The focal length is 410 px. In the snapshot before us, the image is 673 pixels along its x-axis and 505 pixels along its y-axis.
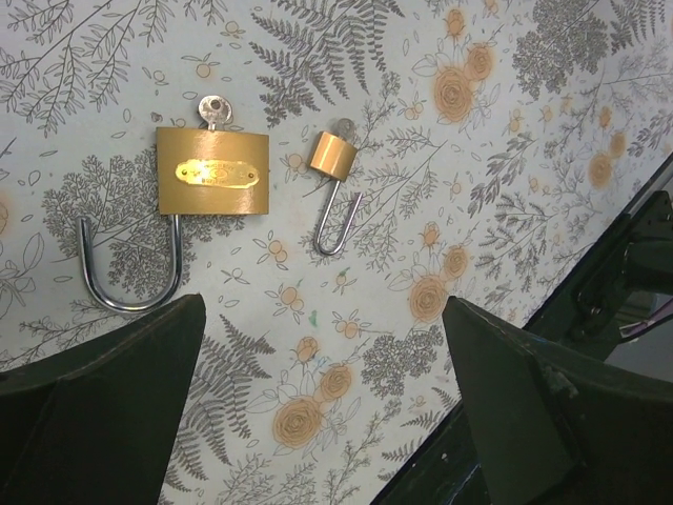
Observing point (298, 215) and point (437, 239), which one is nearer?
point (298, 215)

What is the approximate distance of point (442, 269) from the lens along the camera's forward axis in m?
0.36

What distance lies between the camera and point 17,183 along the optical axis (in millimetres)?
217

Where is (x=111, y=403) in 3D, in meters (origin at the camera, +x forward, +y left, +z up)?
(0.087, 0.046, -0.031)

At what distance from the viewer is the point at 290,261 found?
0.959ft

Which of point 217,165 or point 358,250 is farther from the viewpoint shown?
point 358,250

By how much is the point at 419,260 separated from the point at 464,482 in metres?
0.23

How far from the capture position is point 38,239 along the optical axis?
0.22m

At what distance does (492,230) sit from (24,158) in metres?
0.35

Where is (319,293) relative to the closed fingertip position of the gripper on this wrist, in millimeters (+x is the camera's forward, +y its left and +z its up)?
(156, 5, -9)

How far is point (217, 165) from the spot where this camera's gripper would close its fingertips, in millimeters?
135

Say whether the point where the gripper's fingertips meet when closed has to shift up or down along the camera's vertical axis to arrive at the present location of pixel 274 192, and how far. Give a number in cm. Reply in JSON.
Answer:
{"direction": "up", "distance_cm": 6.2}

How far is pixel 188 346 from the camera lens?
5.29 inches

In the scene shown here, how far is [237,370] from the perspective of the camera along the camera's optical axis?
0.28 m

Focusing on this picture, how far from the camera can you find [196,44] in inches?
9.74

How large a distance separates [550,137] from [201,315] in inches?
15.27

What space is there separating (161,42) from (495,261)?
12.63 inches

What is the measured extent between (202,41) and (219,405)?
0.23m

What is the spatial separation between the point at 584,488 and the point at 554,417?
12 mm

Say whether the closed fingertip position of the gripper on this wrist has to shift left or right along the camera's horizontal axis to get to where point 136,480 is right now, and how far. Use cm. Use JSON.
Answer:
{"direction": "left", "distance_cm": 4.5}

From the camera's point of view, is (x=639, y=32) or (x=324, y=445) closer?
(x=324, y=445)

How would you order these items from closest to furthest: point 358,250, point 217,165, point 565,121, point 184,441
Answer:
point 217,165 < point 184,441 < point 358,250 < point 565,121

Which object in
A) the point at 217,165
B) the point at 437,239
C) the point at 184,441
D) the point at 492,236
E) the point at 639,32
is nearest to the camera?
the point at 217,165

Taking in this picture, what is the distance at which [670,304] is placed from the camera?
1.761ft

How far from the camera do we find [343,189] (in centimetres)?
30.5

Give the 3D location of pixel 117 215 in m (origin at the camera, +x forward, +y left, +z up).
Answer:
(0.240, 0.123, 0.024)

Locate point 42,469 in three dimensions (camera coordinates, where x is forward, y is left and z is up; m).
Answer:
(0.067, 0.047, -0.035)
